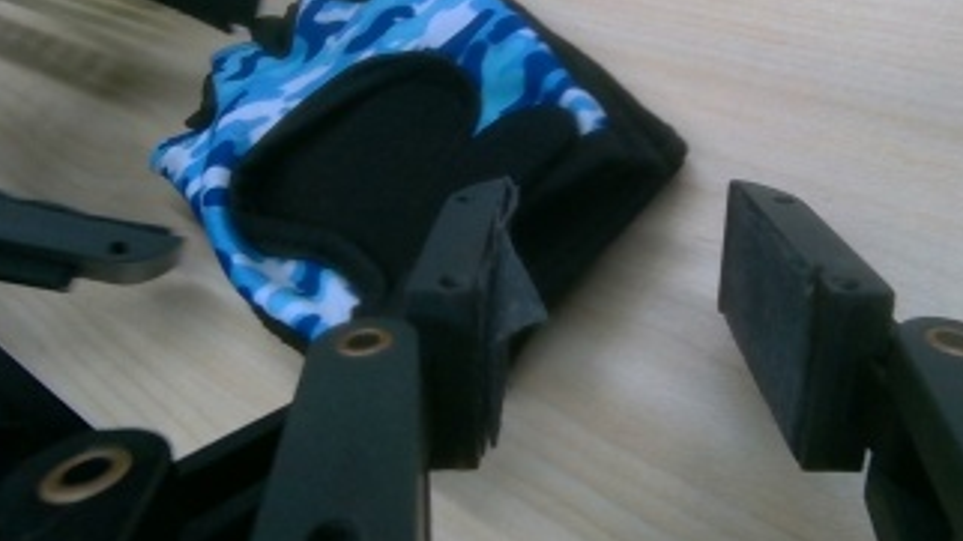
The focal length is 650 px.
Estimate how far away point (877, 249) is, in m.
0.122
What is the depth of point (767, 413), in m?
0.114
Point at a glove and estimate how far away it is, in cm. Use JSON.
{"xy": [402, 94], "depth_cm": 14.2}
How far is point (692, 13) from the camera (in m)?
0.162
